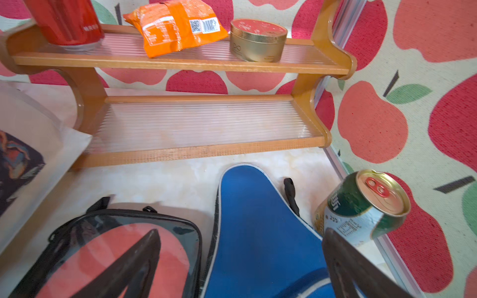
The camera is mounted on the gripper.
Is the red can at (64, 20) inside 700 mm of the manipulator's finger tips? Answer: Yes
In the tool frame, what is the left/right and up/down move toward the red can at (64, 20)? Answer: 221 mm left, then 125 mm up
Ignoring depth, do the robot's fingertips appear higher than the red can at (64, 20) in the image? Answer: No
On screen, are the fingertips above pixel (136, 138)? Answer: No
